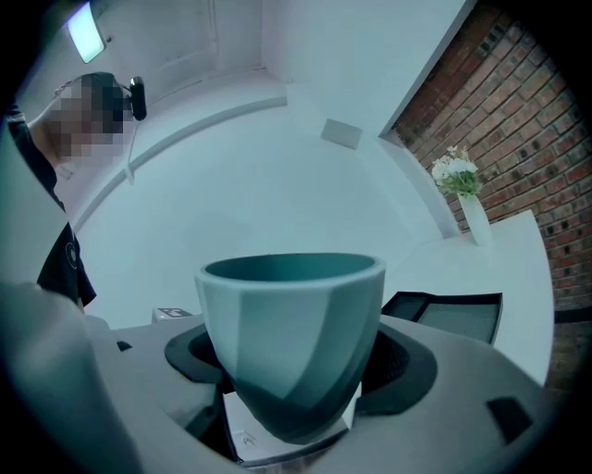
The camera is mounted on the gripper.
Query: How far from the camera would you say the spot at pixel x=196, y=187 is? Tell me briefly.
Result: The spot at pixel x=196, y=187 sits about 591 mm away.
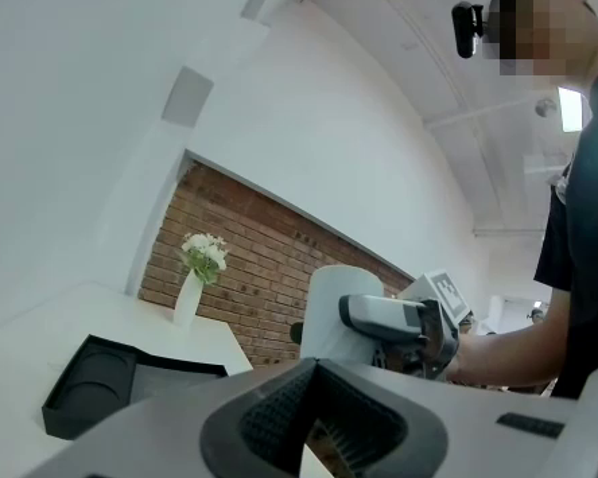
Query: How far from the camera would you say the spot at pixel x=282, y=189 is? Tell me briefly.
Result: The spot at pixel x=282, y=189 sits about 1039 mm away.
